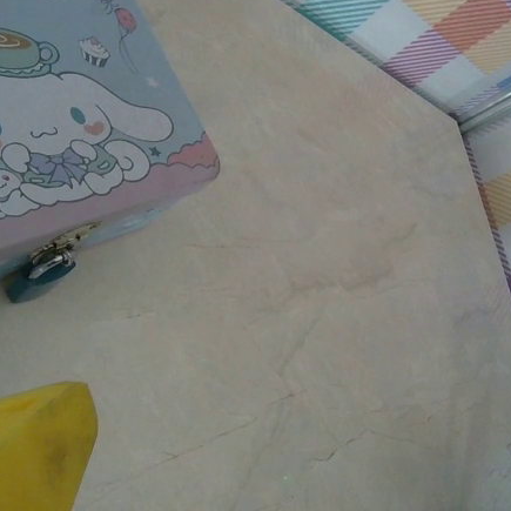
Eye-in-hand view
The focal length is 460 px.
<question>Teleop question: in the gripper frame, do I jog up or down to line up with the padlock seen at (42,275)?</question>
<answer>Down</answer>
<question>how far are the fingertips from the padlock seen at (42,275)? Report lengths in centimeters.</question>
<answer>Approximately 17.0 centimeters</answer>
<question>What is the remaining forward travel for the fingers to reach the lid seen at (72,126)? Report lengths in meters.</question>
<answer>Approximately 0.128 meters</answer>
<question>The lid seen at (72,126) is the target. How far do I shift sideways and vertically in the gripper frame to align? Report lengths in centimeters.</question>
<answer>Left 10.3 centimeters / up 2.7 centimeters</answer>
